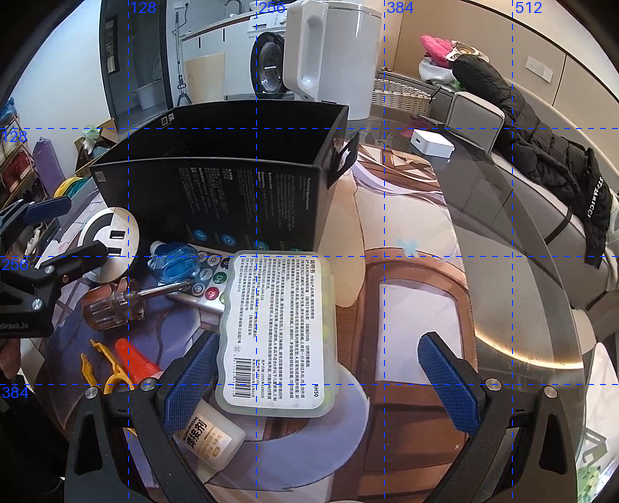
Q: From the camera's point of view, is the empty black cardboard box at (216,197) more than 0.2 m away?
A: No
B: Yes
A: A
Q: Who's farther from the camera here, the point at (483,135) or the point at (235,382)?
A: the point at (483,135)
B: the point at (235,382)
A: A
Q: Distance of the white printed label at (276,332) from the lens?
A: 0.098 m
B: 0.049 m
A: A
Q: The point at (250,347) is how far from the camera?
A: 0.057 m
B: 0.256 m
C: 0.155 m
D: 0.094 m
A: D
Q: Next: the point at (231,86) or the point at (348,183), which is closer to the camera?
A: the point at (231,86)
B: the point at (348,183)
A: B
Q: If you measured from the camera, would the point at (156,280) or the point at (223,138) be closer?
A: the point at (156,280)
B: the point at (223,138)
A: A
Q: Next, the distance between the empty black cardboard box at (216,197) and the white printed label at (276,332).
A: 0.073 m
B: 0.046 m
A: A
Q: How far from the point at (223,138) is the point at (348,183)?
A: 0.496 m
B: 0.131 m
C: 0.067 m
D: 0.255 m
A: B
